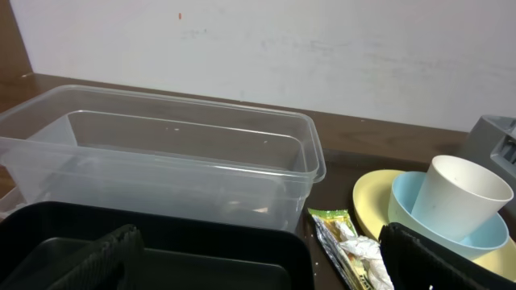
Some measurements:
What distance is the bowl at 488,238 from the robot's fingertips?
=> about 307 mm
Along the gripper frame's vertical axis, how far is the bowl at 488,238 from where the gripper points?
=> 136 mm down
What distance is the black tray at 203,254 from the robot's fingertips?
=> about 193 mm
